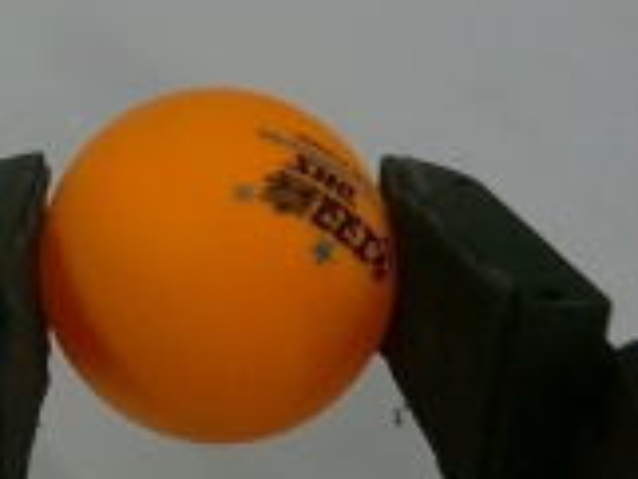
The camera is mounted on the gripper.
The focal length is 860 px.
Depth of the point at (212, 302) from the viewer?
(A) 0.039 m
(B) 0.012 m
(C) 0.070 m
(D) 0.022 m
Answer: C
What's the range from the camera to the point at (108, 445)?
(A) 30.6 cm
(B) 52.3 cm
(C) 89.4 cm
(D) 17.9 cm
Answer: D
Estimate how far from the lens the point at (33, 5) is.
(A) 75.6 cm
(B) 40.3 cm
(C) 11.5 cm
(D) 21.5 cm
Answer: D
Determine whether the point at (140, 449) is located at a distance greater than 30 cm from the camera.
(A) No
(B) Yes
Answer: A
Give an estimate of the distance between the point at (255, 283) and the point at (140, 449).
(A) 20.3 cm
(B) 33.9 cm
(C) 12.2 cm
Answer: C
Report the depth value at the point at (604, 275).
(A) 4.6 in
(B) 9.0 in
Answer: B
